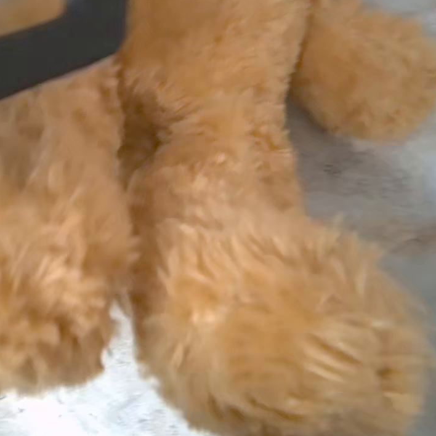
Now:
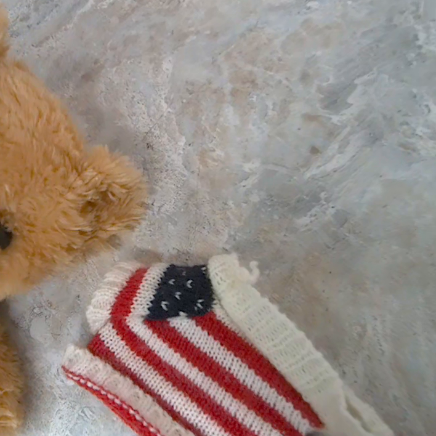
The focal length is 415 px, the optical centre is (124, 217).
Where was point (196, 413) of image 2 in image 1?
out of view
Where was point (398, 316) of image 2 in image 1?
out of view
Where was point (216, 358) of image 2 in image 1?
out of view
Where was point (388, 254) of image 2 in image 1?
out of view
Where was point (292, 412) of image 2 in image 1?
out of view
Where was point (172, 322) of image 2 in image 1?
out of view
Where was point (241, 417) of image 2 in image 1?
out of view
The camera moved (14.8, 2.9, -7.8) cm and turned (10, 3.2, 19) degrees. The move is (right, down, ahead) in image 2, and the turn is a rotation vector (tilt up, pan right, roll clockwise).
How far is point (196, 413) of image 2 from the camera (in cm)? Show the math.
Match in image 1: out of view, so can't triangulate
Depth by eye ~ 19.1 cm
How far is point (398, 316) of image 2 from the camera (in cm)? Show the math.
Match in image 1: out of view, so can't triangulate
Depth by eye ~ 18.2 cm
